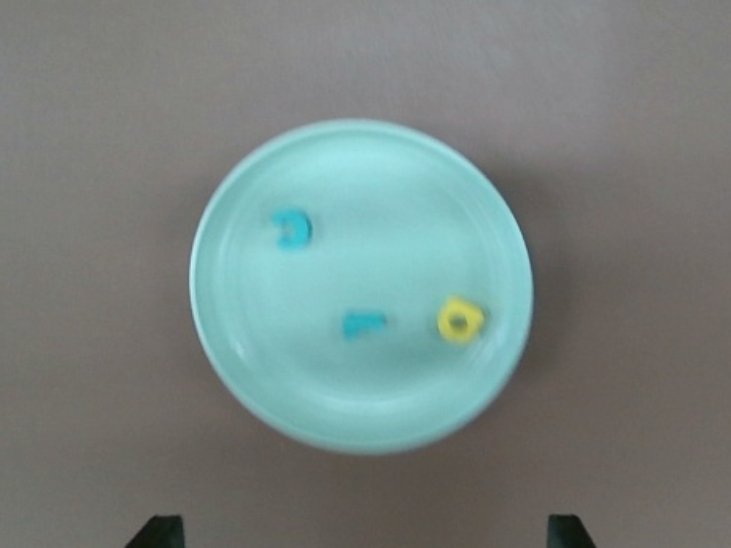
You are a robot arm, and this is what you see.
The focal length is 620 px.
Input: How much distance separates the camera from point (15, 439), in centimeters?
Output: 43.0
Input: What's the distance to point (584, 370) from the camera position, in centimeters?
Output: 37.9
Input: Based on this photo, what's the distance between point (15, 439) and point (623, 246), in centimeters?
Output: 41.9
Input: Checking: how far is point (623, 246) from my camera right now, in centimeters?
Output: 35.8
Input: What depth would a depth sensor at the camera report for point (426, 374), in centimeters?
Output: 38.1
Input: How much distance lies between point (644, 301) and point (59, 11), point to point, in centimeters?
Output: 37.6
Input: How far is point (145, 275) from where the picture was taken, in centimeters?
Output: 39.1
